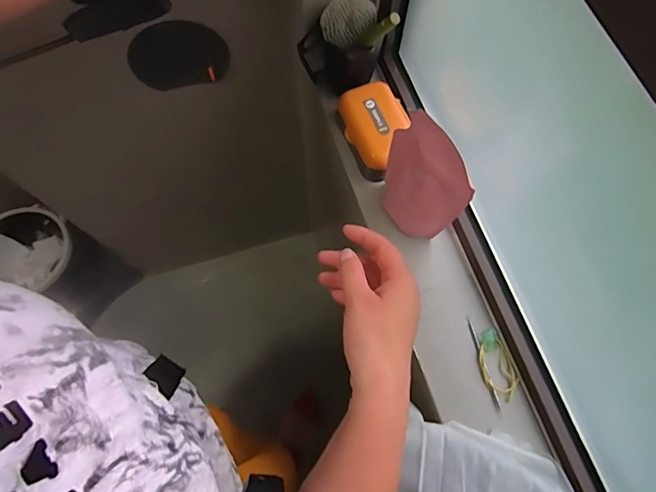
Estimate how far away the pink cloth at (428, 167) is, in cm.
51.9
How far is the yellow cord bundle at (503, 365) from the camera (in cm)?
52.9
